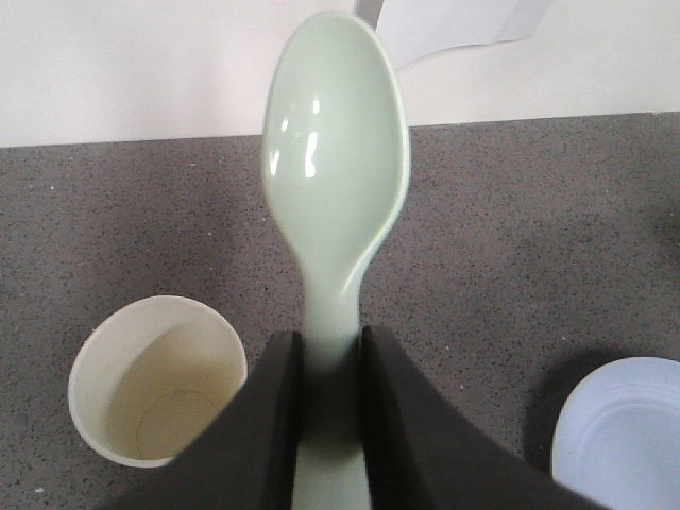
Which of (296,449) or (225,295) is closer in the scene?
(296,449)

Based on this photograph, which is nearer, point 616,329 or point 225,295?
point 225,295

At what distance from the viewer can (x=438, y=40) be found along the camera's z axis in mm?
462

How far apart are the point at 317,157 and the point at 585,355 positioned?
41.7 cm

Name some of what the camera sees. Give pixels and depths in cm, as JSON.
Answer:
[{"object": "mint spoon", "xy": [335, 160], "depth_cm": 12.9}]

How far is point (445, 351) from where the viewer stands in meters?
0.442

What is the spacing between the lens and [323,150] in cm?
13.0

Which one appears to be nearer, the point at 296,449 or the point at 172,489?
the point at 172,489

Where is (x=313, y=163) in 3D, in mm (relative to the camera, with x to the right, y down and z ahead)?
(-4, -17, 129)

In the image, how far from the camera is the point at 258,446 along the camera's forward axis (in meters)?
0.072

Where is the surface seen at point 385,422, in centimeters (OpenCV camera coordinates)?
(0.9, 3.1, 8.6)

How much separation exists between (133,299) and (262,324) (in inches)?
4.21

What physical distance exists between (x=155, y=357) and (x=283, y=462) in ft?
0.940

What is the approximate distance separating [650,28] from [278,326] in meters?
0.482

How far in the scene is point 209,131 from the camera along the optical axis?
0.530m

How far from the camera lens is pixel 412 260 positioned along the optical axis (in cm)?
49.0

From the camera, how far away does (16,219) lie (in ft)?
1.479

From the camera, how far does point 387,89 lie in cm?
13.4
